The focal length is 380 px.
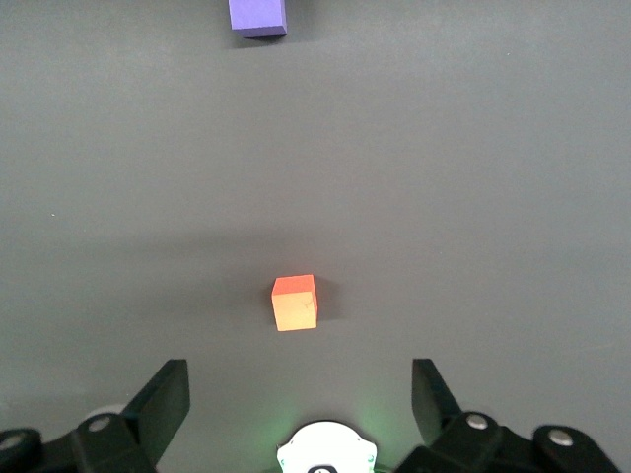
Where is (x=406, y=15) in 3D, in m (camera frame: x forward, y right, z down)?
(0.491, 0.115, -0.289)

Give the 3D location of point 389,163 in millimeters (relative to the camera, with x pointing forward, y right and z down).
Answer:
(553, 104, -109)

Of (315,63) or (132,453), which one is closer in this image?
(132,453)

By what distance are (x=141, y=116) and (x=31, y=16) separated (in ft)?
0.590

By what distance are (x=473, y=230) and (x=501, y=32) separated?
0.894 ft

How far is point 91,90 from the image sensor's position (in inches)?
20.82

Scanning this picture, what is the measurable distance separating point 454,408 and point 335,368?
58.4cm

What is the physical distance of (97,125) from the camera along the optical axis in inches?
21.42

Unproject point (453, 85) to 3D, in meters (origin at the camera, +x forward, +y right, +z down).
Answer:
(0.517, 0.184, -0.208)

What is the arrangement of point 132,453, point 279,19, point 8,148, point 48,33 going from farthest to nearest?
1. point 8,148
2. point 48,33
3. point 279,19
4. point 132,453

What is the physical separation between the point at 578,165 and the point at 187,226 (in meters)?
0.587

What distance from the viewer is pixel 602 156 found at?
54.2cm

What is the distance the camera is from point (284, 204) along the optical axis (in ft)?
1.889

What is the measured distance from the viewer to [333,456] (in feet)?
2.128

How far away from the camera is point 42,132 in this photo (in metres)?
0.549

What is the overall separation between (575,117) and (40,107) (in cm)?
75.4

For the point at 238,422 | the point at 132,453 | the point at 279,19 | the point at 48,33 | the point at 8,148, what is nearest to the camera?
the point at 132,453

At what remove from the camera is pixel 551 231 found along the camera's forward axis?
0.580 m

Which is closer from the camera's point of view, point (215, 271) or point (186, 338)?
point (215, 271)

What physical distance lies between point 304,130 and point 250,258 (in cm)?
21.5

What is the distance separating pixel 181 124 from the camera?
0.541m

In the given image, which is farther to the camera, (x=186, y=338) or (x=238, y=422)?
(x=238, y=422)

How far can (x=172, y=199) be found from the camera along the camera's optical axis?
1.894 feet
